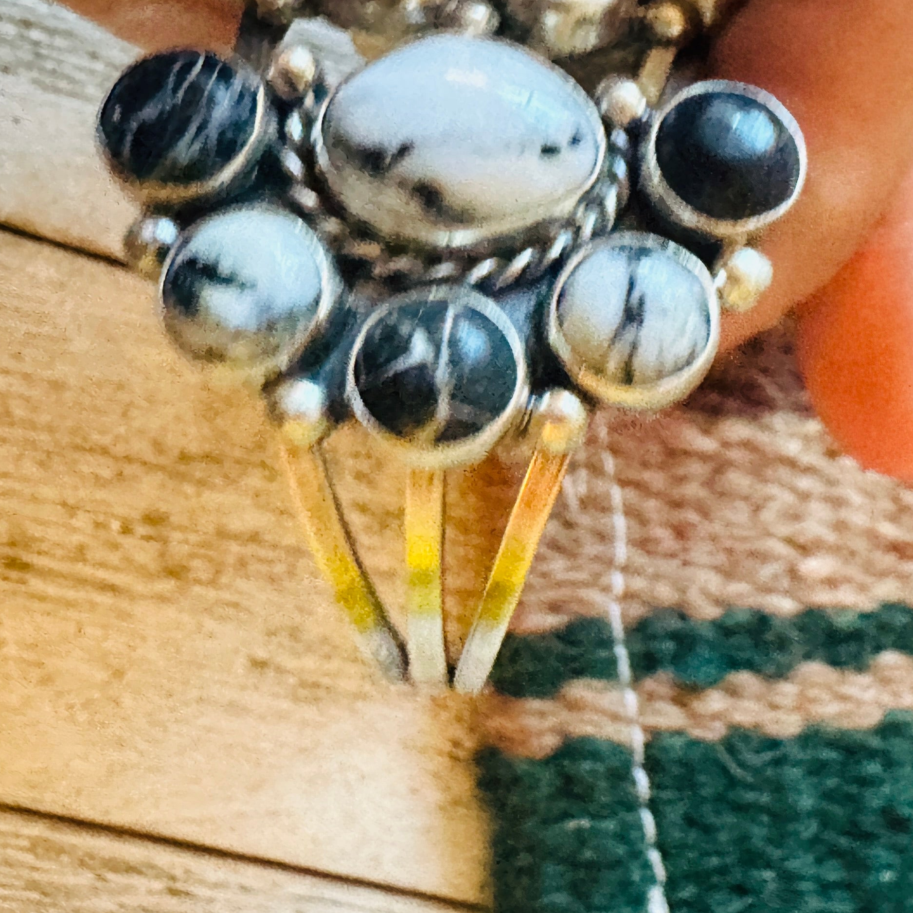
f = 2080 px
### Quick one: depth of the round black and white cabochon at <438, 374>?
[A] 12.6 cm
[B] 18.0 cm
A

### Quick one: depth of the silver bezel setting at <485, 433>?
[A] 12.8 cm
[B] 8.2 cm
A

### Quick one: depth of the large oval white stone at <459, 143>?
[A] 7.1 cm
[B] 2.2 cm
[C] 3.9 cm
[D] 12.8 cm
D

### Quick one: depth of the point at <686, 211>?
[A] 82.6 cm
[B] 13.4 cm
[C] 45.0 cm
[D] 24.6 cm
B

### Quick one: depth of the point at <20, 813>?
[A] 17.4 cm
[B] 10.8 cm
A

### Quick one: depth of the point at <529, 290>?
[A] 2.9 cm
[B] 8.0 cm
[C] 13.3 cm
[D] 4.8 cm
C

